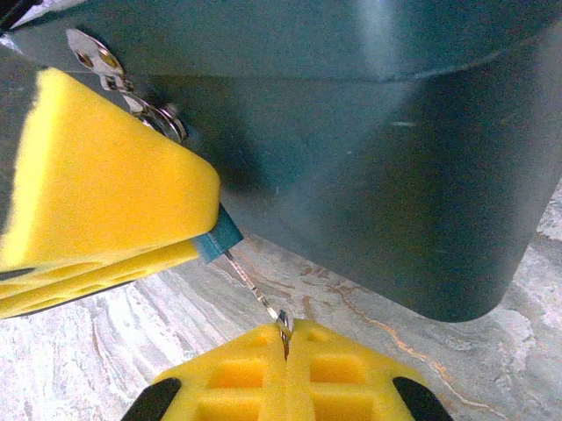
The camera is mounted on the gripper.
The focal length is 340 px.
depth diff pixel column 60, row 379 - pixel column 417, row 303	115 millimetres
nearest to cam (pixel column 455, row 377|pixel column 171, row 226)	Pixel column 171, row 226
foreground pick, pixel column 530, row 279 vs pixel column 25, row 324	Pixel column 530, row 279
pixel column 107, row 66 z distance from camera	85 millimetres
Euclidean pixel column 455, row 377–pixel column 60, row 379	202 millimetres
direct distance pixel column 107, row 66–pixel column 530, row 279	135 millimetres
